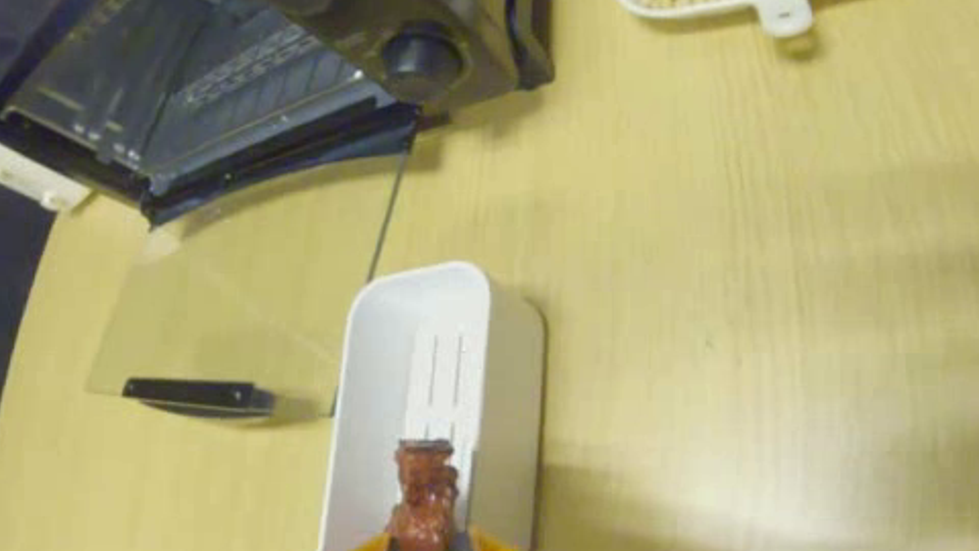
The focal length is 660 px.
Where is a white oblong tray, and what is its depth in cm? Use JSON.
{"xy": [480, 356], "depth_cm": 22.0}
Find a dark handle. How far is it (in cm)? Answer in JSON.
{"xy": [196, 396], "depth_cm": 31.6}
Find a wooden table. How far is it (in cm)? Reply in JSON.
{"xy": [906, 356], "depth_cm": 17.7}
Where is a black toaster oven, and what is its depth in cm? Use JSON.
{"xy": [315, 7], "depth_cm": 25.0}
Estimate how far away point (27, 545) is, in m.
0.499
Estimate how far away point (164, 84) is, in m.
0.489
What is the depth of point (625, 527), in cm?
21.3
